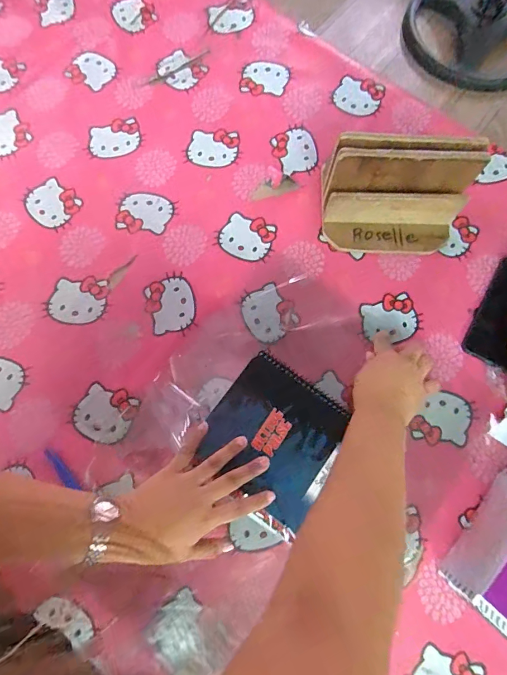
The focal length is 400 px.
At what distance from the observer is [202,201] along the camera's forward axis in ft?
2.000

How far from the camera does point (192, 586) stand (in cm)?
47.7

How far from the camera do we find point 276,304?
567 millimetres

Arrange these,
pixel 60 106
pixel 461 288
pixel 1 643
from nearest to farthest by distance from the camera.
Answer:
pixel 1 643 → pixel 461 288 → pixel 60 106

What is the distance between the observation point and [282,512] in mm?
445

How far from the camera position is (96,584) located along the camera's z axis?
1.553ft

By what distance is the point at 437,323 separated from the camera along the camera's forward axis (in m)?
0.566

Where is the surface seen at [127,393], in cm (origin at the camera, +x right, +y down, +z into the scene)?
(-16.9, 7.5, 53.6)

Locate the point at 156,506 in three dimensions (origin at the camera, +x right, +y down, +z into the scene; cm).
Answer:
(-9.9, 17.3, 40.9)

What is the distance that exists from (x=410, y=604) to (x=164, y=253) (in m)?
0.553

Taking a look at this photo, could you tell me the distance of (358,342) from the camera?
55.4cm

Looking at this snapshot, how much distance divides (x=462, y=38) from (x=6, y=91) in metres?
1.109

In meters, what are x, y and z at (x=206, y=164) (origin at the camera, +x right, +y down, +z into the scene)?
(-0.075, -0.273, 0.631)

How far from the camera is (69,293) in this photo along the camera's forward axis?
1.874ft

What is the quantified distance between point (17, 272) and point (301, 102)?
519 mm

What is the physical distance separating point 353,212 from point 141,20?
0.533 m

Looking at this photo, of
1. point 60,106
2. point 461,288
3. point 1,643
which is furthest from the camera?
point 60,106

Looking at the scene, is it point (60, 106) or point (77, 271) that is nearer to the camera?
point (77, 271)

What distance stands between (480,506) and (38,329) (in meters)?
0.629

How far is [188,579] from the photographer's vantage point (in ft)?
1.573

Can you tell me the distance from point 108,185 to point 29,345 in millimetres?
267

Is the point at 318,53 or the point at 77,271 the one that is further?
the point at 318,53

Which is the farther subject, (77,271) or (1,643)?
(77,271)
